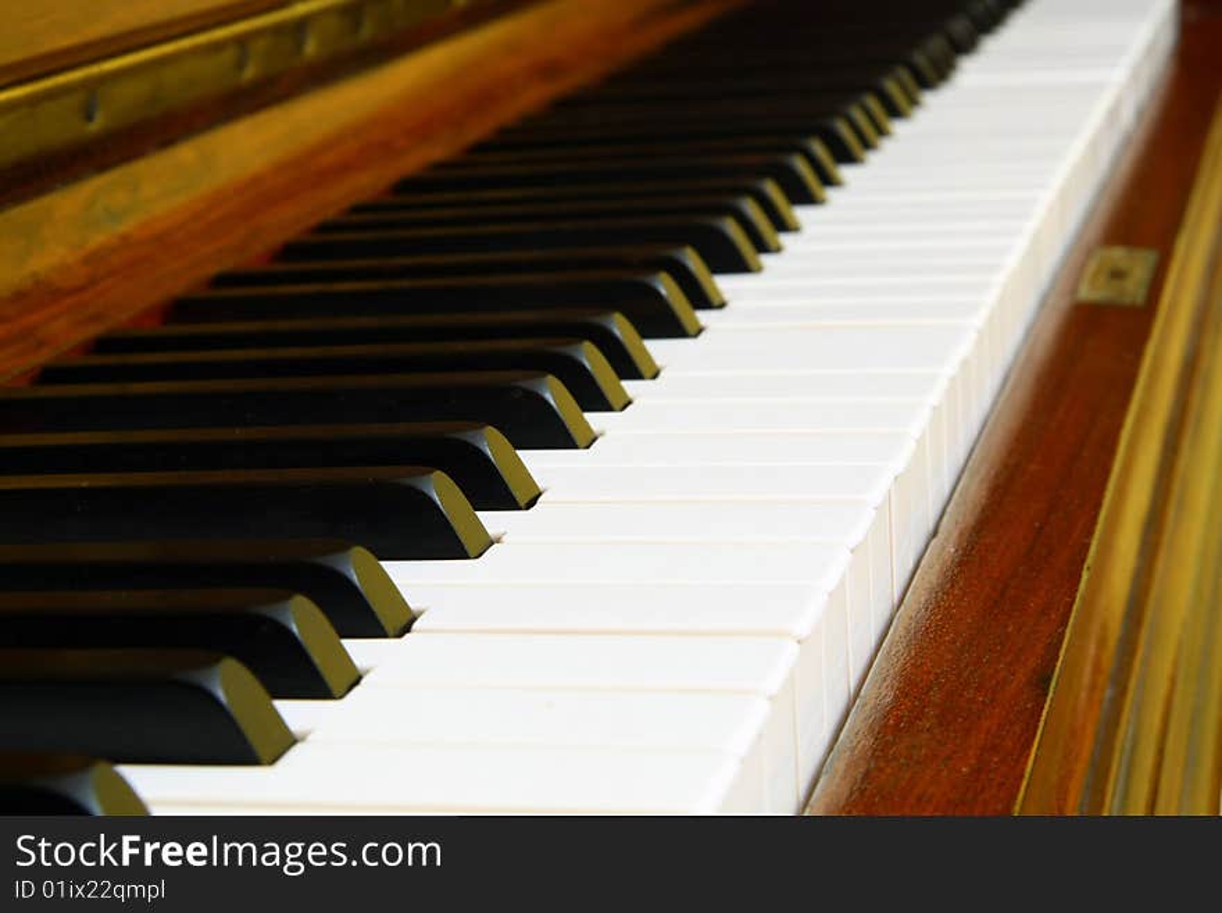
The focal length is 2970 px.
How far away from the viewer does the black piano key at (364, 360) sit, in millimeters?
About 371 mm from the camera.

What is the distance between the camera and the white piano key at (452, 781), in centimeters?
Its depth is about 26.3 cm.

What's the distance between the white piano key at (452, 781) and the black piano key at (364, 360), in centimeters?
11.6 cm or so.

